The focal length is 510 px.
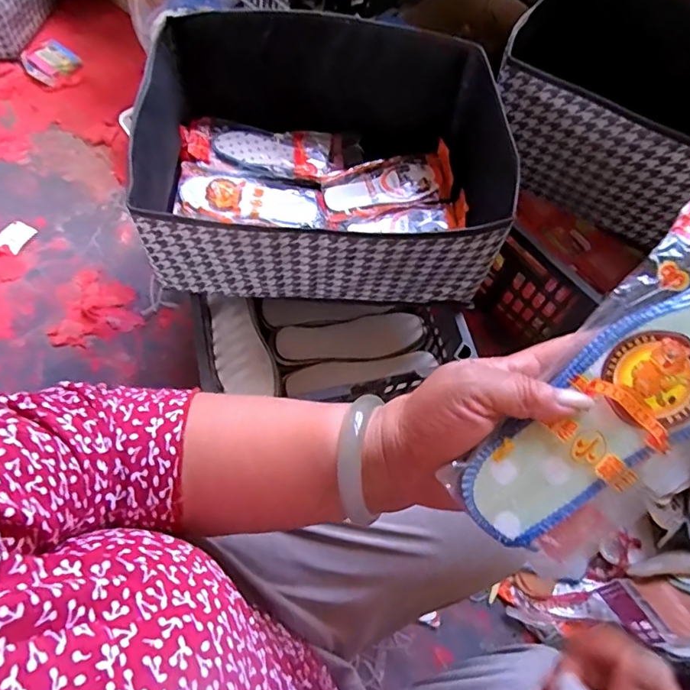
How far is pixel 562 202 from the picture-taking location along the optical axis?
767 mm

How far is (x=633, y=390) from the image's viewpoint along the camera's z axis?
25.2 cm

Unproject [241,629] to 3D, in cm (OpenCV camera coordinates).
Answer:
(-5.3, 14.6, 26.5)

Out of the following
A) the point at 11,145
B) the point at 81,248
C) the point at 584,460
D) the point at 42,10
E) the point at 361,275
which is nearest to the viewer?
the point at 584,460

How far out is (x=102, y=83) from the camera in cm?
122.2

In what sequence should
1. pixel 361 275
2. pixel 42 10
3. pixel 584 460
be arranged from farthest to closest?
pixel 42 10, pixel 361 275, pixel 584 460

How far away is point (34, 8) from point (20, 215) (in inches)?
22.27

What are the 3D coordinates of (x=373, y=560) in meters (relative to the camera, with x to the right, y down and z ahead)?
(0.022, 0.165, 0.392)

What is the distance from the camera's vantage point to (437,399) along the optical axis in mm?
262

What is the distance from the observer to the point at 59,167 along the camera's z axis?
1112 millimetres

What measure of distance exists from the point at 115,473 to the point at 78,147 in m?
1.075

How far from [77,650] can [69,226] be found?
1.025 metres

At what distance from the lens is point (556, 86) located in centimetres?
65.3

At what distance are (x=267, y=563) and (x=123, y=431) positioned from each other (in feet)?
0.519

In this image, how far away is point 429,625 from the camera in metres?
0.758

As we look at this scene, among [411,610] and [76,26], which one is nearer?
[411,610]

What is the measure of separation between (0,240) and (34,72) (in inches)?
18.84

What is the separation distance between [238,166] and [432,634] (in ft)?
2.439

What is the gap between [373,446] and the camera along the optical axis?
27.9 cm

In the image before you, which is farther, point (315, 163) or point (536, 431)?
point (315, 163)

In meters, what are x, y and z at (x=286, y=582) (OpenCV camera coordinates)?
(-0.044, 0.179, 0.386)

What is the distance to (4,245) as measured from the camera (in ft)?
3.305

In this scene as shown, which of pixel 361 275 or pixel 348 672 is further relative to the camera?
pixel 361 275
